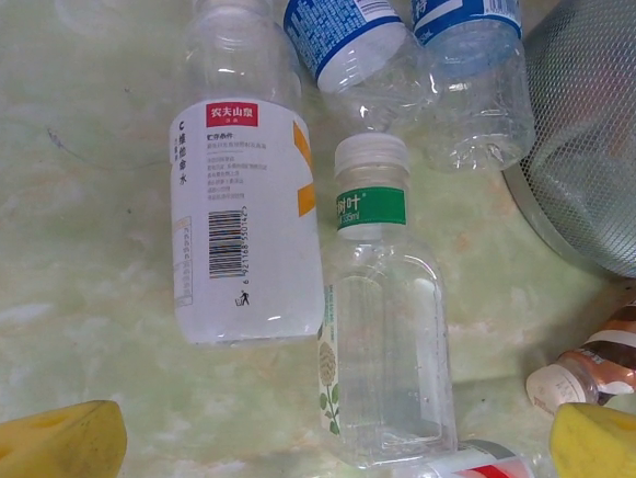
<question>Is there more horizontal room between the brown bottle @ column 622, row 356 and the right edge of the photo than between it and the left edge?</question>
<answer>no</answer>
<question>After rotating the image 180 degrees, is the white-labelled bottle @ column 244, row 219 on the left or right of the brown bottle @ column 622, row 356?</question>
<answer>right</answer>
<question>Sorting objects by depth in ascending order, with depth measured from the camera, which comes last, the brown bottle @ column 622, row 356 or the white-labelled bottle @ column 244, row 219?</question>
<answer>the brown bottle</answer>
